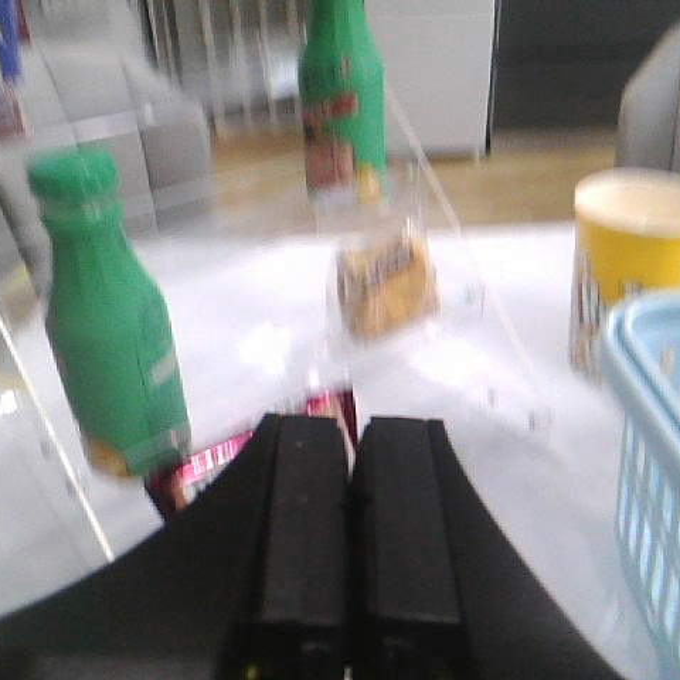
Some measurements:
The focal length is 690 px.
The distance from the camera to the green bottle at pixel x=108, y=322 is 369 millimeters.
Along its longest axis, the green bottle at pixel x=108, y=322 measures 190 millimeters.
